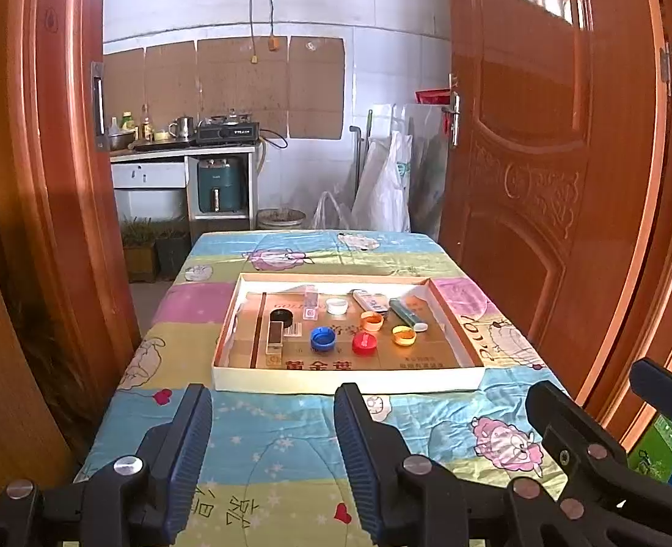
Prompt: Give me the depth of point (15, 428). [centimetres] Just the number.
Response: 18.7

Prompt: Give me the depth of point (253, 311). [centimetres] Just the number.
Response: 50.7

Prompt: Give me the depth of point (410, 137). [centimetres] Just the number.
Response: 165.5

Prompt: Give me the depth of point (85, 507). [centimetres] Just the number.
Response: 5.1

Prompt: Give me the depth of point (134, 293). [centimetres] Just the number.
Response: 180.2

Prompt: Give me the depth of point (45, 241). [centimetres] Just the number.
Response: 25.2

